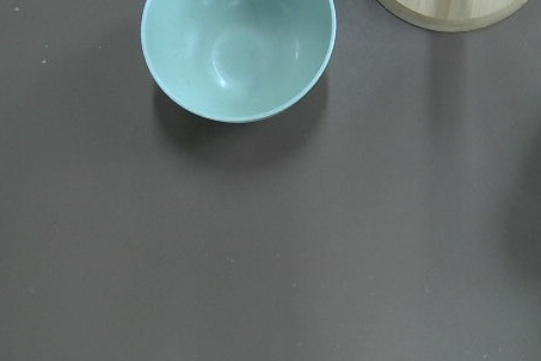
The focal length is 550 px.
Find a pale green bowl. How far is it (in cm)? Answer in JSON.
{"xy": [239, 24], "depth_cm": 42.6}
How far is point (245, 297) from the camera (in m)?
0.406
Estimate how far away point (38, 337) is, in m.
0.412
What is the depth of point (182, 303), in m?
0.408
